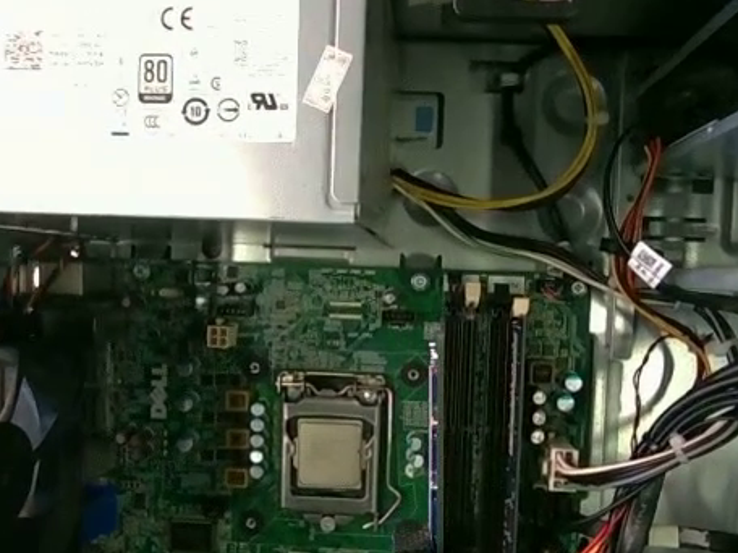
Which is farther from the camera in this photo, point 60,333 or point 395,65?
point 395,65

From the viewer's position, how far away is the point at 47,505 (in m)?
0.246

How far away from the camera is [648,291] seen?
268 millimetres

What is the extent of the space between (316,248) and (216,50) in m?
0.153

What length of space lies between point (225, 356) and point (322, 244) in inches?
2.75

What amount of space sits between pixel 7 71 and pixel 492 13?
12.2 cm

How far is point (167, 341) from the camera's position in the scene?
308 mm

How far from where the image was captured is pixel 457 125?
306 mm

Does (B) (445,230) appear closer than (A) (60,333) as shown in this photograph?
No

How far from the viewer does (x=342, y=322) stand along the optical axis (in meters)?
0.301

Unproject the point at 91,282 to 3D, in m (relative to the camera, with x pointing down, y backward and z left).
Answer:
(0.003, -0.291, 0.123)

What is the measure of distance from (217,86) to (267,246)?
0.509 feet

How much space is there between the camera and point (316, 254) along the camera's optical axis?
12.10 inches

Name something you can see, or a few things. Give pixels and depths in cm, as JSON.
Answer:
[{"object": "power supply", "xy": [112, 71], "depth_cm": 16.4}]

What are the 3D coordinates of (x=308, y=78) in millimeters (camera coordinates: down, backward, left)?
(-48, -159, 15)

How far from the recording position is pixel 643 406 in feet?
0.991

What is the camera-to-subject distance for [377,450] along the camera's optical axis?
0.966ft

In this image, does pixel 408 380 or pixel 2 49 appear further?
pixel 408 380
